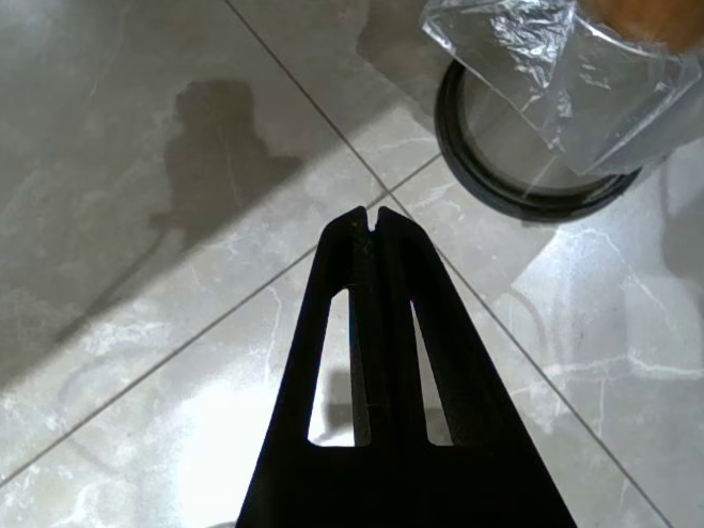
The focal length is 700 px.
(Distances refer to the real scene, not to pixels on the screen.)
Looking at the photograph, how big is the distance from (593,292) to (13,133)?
67.6 centimetres

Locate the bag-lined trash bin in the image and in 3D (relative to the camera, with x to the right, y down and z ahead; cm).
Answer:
[536, 164], at (20.2, -11.0, 78.4)

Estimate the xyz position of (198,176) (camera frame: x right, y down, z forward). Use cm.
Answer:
(-17.6, -9.9, 78.2)

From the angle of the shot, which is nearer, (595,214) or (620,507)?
(620,507)

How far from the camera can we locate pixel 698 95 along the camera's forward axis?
0.473 m

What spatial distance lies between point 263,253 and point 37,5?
1.386 ft

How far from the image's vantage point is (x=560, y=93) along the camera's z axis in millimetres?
495

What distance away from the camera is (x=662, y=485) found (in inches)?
28.29

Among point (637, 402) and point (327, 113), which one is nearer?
point (637, 402)

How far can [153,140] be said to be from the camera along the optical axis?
79.1 centimetres

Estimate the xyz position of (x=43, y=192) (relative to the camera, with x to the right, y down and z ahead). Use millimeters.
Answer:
(-349, -80, 766)

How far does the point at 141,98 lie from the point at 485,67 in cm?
45.7

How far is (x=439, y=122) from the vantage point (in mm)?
805

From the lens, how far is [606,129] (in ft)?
1.628

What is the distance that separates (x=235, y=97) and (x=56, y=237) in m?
0.259

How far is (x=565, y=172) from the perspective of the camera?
78.6 centimetres

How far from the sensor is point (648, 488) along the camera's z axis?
2.352ft
